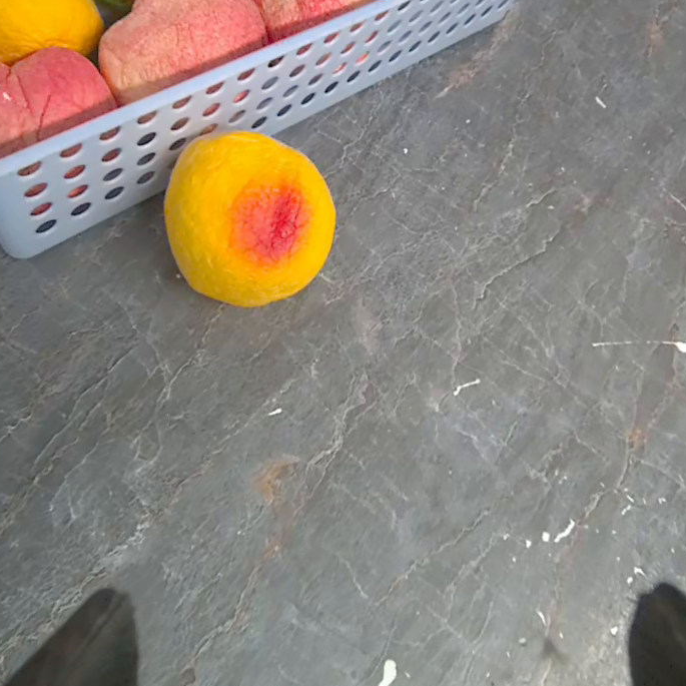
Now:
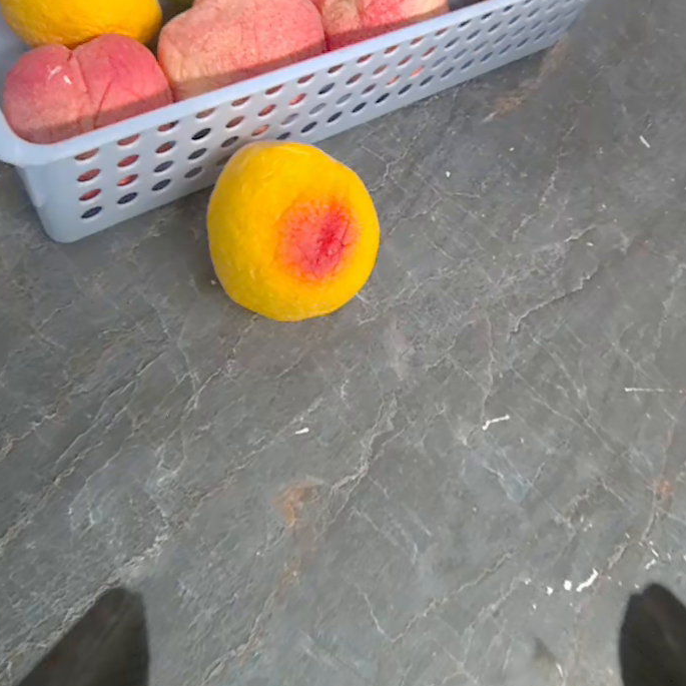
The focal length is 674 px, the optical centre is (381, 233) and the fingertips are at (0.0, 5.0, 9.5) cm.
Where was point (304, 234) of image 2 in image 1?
[257, 218]
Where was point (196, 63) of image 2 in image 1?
[135, 69]
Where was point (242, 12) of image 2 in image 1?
[177, 14]
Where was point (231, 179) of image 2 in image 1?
[182, 174]
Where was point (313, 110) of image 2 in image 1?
[261, 105]
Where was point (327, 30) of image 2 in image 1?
[268, 24]
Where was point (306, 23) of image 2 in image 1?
[244, 19]
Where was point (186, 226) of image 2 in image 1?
[148, 225]
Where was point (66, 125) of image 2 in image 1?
[8, 142]
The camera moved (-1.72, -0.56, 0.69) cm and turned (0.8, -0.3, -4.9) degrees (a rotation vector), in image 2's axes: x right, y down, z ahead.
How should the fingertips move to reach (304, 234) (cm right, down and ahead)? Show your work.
In image 1: (257, 218)
Lens distortion: small
With the camera's turn undone = (257, 218) rotated by (-0.8, 0.3, 4.9) degrees = (262, 217)
Shift in x = 262 - 304 = -42 px
Pixels from centre = 262 - 381 = -119 px
Depth = (focal length * move right - pixels from centre * move ahead) / shift = (674 * (-1.72) - (-119) * 0.69) / (-42) = (-1159.28 - (-82.11)) / (-42) = -1077.17 / (-42) = 25.6 cm
Right of the camera = (x - centre x) * depth / focal length = (304 - 381) * 25.6 / 674 = -2.9 cm
Down from the camera = (y - centre y) * depth / focal length = (234 - 233) * 25.6 / 674 = 0.0 cm
Offset = (right, down, depth) - fingertips = (-2.9, 0.0, 25.6) - (0.0, 5.0, 9.5) = (-2.9, -5.0, 16.1) cm
Between the fingers? no
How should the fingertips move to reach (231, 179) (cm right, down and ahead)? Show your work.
In image 1: (182, 174)
Lens distortion: small
With the camera's turn undone = (182, 174) rotated by (-0.8, 0.3, 4.9) degrees = (191, 167)
Shift in x = 191 - 231 = -40 px
Pixels from centre = 191 - 381 = -190 px
Depth = (focal length * move right - pixels from centre * move ahead) / shift = (674 * (-1.72) - (-190) * 0.69) / (-40) = (-1159.28 - (-131.1)) / (-40) = -1028.18 / (-40) = 25.7 cm
Right of the camera ~ -5.7 cm
Down from the camera ~ -1.9 cm
Offset = (right, down, depth) - fingertips = (-5.7, -1.9, 25.7) - (0.0, 5.0, 9.5) = (-5.7, -6.9, 16.2) cm
Between the fingers? no
